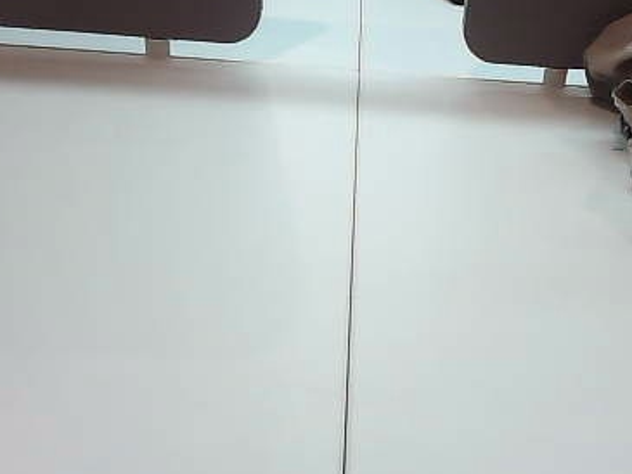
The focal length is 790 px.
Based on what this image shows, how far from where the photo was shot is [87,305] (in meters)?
0.421

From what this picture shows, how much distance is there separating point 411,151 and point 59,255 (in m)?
0.279

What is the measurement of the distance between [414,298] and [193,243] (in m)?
0.139

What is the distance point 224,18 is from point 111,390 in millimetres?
495

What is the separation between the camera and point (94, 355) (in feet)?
1.265

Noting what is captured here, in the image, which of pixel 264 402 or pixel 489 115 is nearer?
pixel 264 402

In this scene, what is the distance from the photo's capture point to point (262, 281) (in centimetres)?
44.7

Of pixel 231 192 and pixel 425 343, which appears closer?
pixel 425 343

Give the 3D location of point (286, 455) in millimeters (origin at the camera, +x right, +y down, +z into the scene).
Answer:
(-12, 90, 330)

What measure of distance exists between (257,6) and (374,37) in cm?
19.7

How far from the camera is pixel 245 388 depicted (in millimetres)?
366

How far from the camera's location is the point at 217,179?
1.840 ft

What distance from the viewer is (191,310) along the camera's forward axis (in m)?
0.419

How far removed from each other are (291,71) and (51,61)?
0.738ft

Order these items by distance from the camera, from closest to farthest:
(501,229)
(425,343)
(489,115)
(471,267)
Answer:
1. (425,343)
2. (471,267)
3. (501,229)
4. (489,115)

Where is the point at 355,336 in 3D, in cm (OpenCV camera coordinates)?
(2.0, 5.1, 40.3)

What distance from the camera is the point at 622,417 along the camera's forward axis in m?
0.354

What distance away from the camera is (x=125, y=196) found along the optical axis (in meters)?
0.531

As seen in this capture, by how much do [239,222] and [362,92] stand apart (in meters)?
0.284

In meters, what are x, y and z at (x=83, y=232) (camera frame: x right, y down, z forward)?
(-0.137, -0.003, 0.487)

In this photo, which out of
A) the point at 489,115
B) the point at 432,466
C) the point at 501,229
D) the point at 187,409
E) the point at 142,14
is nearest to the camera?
the point at 432,466

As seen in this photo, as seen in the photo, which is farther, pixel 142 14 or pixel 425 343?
pixel 142 14

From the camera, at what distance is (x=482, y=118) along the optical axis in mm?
696
